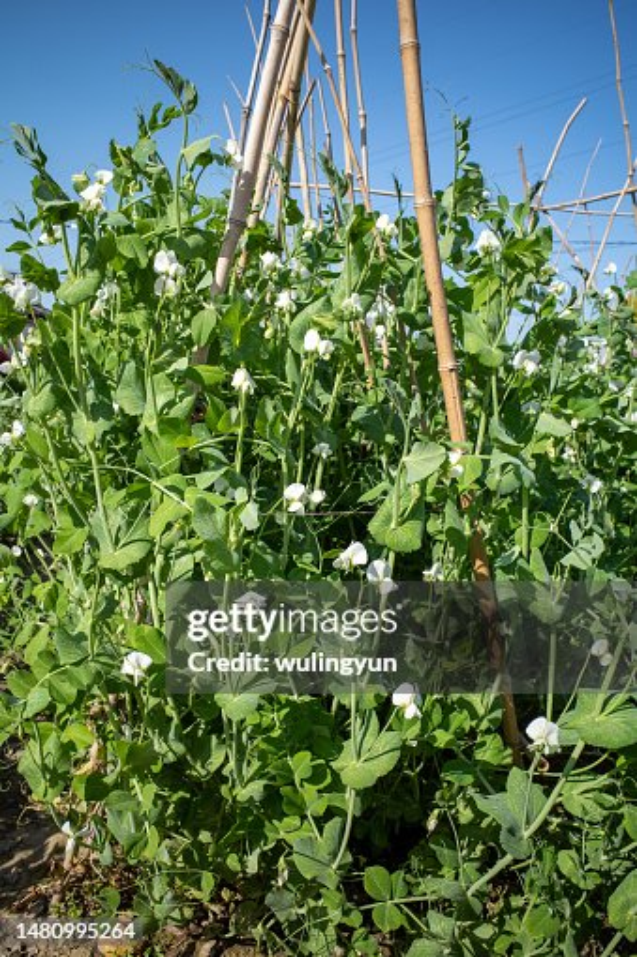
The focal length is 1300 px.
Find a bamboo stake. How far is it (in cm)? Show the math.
Pixel: (277, 119)
Edge pixels: (252, 224), (297, 12)
Apparent size = sqrt((297 - 252)**2 + (224 - 12)**2) = 217 px
Physical size ~ 50.8 cm
Distance from the camera = focal length * physical size / apparent size = 1300 * 50.8 / 217 = 304.3 cm
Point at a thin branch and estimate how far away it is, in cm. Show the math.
Pixel: (312, 143)
Edge pixels: (307, 66), (320, 220)
Apparent size = sqrt((320 - 307)**2 + (220 - 66)**2) = 155 px
Physical size ~ 46.1 cm
Distance from the camera = focal length * physical size / apparent size = 1300 * 46.1 / 155 = 386.6 cm
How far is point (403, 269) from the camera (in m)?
2.679
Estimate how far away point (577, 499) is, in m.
2.844
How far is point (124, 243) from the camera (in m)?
2.343
